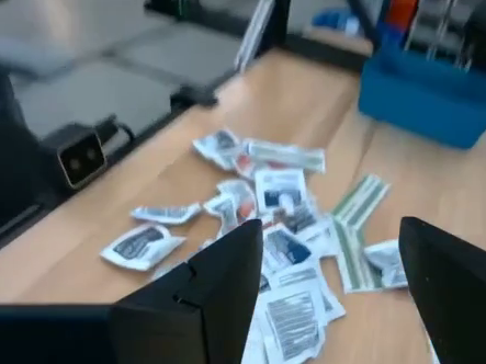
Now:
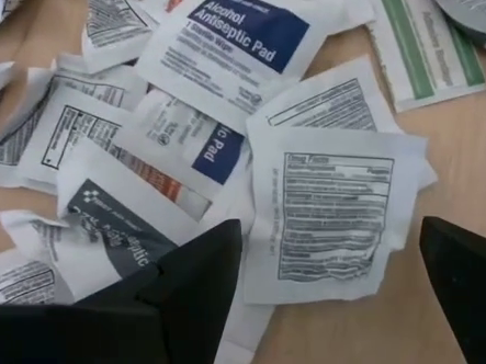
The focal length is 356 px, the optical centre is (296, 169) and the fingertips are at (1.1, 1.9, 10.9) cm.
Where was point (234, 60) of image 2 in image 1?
[280, 258]
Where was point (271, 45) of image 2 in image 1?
[295, 255]
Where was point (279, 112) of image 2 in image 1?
[284, 275]
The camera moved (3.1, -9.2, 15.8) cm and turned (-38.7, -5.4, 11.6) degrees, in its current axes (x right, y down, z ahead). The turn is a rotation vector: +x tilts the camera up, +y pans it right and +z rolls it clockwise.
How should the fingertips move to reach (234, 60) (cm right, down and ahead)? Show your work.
Same point in image 1: (280, 258)
Lens distortion: small
With the camera's turn undone = (280, 258) rotated by (38.7, 5.4, -11.6) degrees = (308, 5)
Parallax in x = 308 - 234 = 74 px
Pixels from centre = 308 - 296 = 12 px
Depth = (focal length * move right - pixels from centre * move ahead) / parallax = (356 * 3.1 - 12 * 15.8) / 74 = (1103.6 - 189.6) / 74 = 914 / 74 = 12.4 cm
Right of the camera = (x - centre x) * depth / focal length = (234 - 296) * 12.4 / 356 = -2.2 cm
Down from the camera = (y - centre y) * depth / focal length = (60 - 169) * 12.4 / 356 = -3.8 cm
From the fingertips = (right, down, depth) - fingertips = (-2.2, -3.8, 12.4) - (1.1, 1.9, 10.9) = (-3.3, -5.7, 1.5) cm
If I closed now, would that point be between the fingertips? no
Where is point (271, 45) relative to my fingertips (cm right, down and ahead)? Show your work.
Same point in image 1: (295, 255)
Lens distortion: small
With the camera's turn undone = (295, 255) rotated by (38.7, 5.4, -11.6) degrees = (323, -2)
Parallax in x = 323 - 271 = 52 px
Pixels from centre = 323 - 296 = 27 px
Depth = (focal length * move right - pixels from centre * move ahead) / parallax = (356 * 3.1 - 27 * 15.8) / 52 = (1103.6 - 426.6) / 52 = 677 / 52 = 13.0 cm
Right of the camera = (x - centre x) * depth / focal length = (271 - 296) * 13.0 / 356 = -0.9 cm
Down from the camera = (y - centre y) * depth / focal length = (45 - 169) * 13.0 / 356 = -4.5 cm
From the fingertips = (right, down, depth) - fingertips = (-0.9, -4.5, 13.0) - (1.1, 1.9, 10.9) = (-2.0, -6.4, 2.1) cm
If I closed now, would that point be between the fingertips? no
